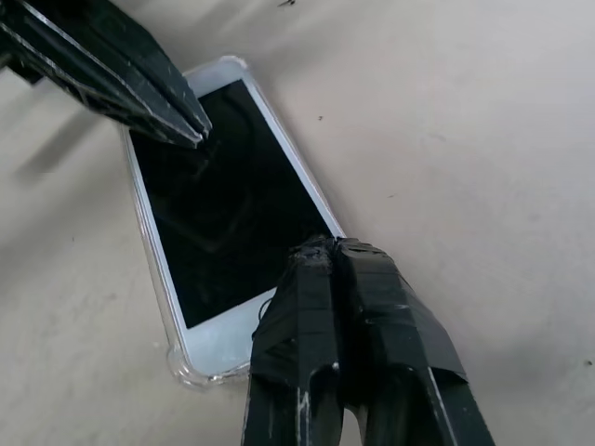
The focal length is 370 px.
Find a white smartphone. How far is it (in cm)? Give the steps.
Position in the image: (209, 259)
Endpoints: (148, 258), (308, 170)
Size in pixels = sqrt((308 - 148)**2 + (258 - 170)**2) = 183 px
Physical size ~ 6.1 cm
Distance = focal length * physical size / size in pixels = 370 * 6.1 / 183 = 12.3 cm
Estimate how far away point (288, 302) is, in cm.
6.6
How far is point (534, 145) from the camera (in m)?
0.119
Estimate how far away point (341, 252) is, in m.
0.082
